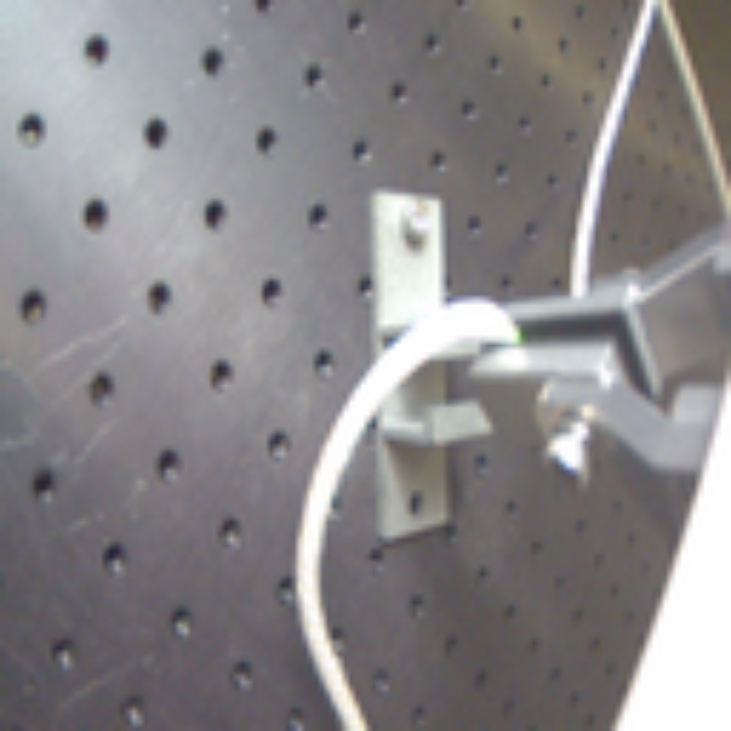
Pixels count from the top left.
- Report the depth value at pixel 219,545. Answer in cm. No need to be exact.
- approximately 17 cm
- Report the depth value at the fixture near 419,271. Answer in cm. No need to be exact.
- approximately 21 cm
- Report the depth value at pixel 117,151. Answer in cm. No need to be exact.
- approximately 15 cm
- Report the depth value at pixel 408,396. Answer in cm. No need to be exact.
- approximately 20 cm
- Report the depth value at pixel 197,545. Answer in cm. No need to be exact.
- approximately 16 cm
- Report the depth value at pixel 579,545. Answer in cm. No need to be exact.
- approximately 28 cm
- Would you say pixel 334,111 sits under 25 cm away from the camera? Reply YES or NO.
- YES
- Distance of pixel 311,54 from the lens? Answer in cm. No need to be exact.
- approximately 18 cm
